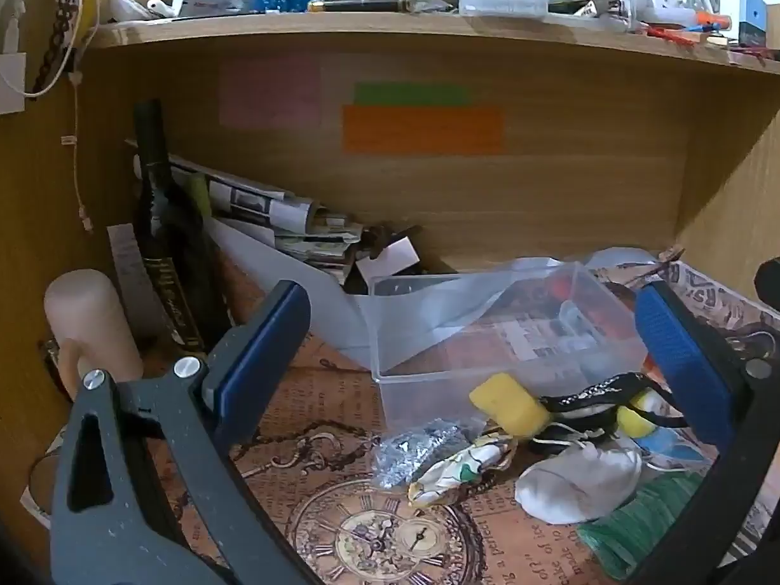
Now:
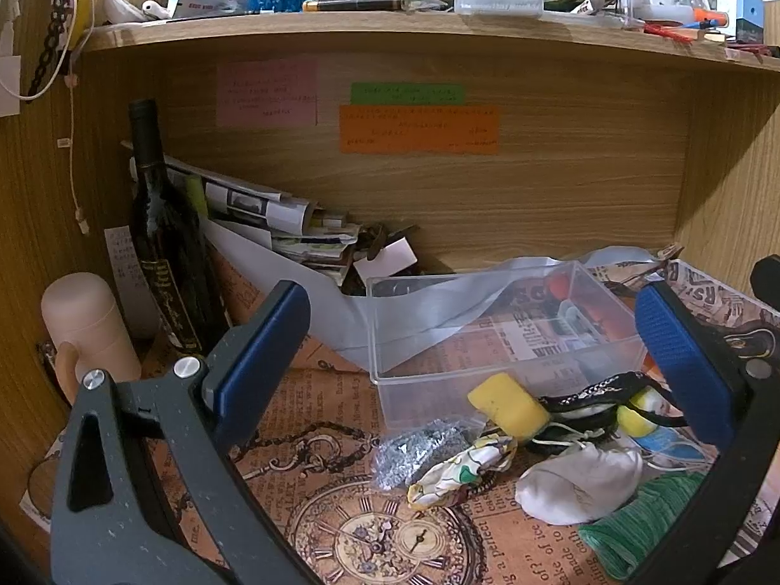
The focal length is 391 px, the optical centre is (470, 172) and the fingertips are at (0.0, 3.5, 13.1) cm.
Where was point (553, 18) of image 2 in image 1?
[557, 20]
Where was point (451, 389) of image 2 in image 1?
[452, 388]
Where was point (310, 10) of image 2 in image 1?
[315, 10]
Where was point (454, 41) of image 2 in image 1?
[458, 42]
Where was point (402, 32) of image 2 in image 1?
[406, 33]
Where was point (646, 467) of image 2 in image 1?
[645, 467]
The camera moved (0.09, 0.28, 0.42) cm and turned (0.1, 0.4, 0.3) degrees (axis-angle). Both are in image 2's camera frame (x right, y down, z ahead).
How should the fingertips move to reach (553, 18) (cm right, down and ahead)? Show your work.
Match in image 1: (557, 20)
Lens distortion: small
Without the rotation = (557, 20) rotated by (-0.1, -0.4, -0.3) degrees = (553, 21)
Shift in y = 21 - 18 = 3 px, too small to triangulate
Depth: about 27.8 cm
Right of the camera: about 6.3 cm
Down from the camera: about -11.8 cm
Offset = (right, down, depth) - fingertips = (6.3, -11.8, 27.8) - (0.0, 3.5, 13.1) = (6.3, -15.3, 14.7) cm
Would closing now pinch that exact spot? no
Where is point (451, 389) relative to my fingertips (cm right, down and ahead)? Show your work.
Match in image 1: (452, 388)
Lens distortion: too large to triangulate
Depth: about 27.5 cm
Right of the camera: about -1.5 cm
Down from the camera: about 17.1 cm
Offset = (right, down, depth) - fingertips = (-1.5, 17.1, 27.5) - (0.0, 3.5, 13.1) = (-1.5, 13.6, 14.4) cm
Would closing now pinch that exact spot? no
